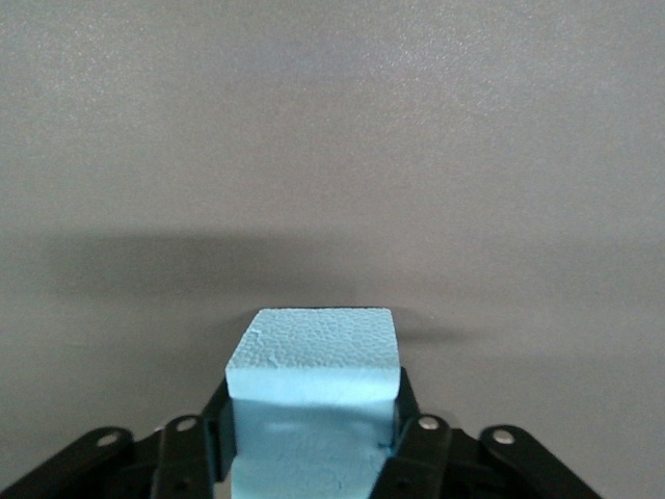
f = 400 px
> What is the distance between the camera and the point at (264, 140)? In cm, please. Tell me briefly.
It's about 17.6 centimeters away.
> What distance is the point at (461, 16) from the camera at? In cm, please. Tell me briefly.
Roughly 16.7 centimeters.
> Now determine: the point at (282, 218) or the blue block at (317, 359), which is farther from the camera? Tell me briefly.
My answer is the point at (282, 218).
